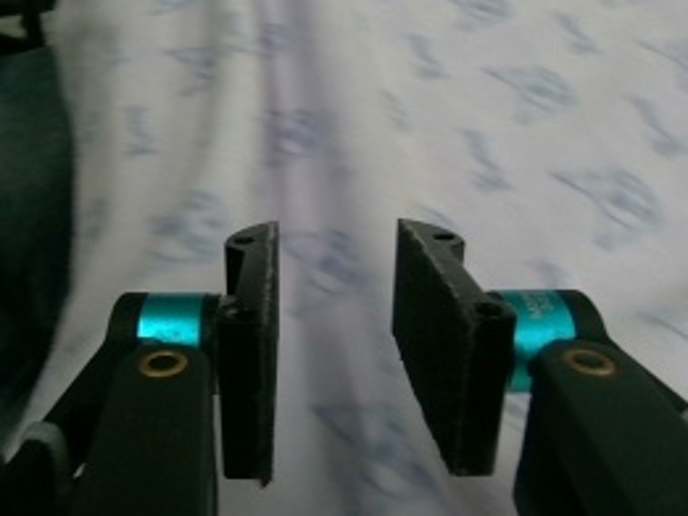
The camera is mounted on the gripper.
please estimate depth for the surface at (x=652, y=75)
Report lengths in mm. Roughly is fine. Write numbers in words.
two hundred twelve millimetres
Find the depth of the surface at (x=46, y=109). Report lengths in mm. Roughly is fine. Write numbers in words.
three hundred twenty-six millimetres
Looking at this photo, what's the depth of the surface at (x=54, y=330)? Report lengths in mm. Roughly is fine. Write numbers in words.
three hundred ten millimetres
Find the distance between the surface at (x=481, y=182) and the camera. Report lengths in mm. Roughly is fine. Write numbers in words.
one hundred eighty-two millimetres
In terms of distance to the camera, which is greater: the surface at (x=254, y=290) or the surface at (x=320, y=369)?
the surface at (x=320, y=369)
What's the z-distance of the surface at (x=188, y=356) from the camera? Report lengths in mm. Roughly is fine. Write numbers in words.
sixty-nine millimetres
So how far is the surface at (x=652, y=75) from the surface at (x=54, y=330)? Report lengths in mm. Roughly is fine. Write numbers in words.
three hundred eight millimetres
What's the straight distance from the surface at (x=254, y=290) over to the surface at (x=188, y=356)? Report lengths in mm. Roughly is fine. Write numbers in words.
seventeen millimetres
